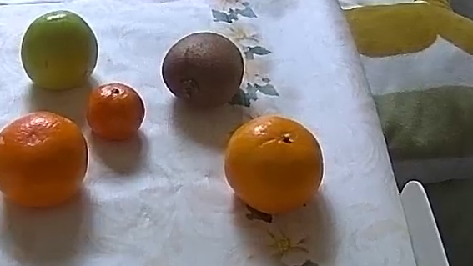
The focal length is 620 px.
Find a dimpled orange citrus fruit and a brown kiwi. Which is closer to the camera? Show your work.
Dimpled orange citrus fruit: pixel (275, 163), depth ~ 33.1 cm
Brown kiwi: pixel (201, 69), depth ~ 38.5 cm
Depths: 33.1 < 38.5
Closer: dimpled orange citrus fruit
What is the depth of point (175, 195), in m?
0.364
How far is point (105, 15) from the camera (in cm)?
47.7
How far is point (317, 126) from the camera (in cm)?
39.5
